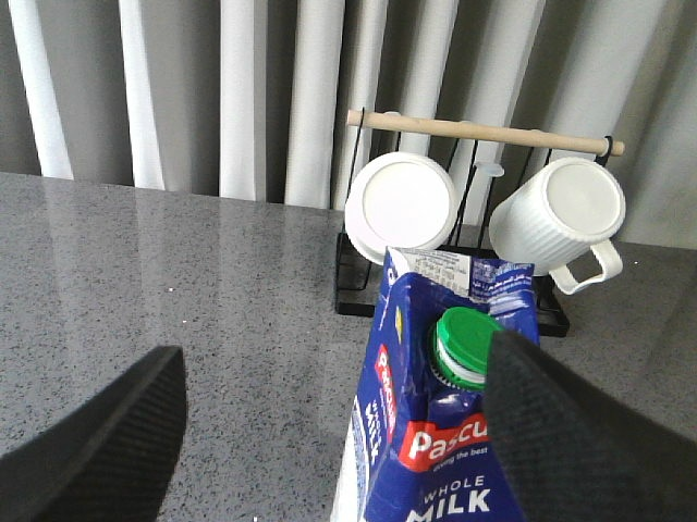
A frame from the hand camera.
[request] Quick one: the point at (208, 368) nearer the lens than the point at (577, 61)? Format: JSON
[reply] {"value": true}
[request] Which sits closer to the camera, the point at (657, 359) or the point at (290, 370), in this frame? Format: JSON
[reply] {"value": "point at (290, 370)"}
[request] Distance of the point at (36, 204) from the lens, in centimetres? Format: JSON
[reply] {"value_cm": 61.2}
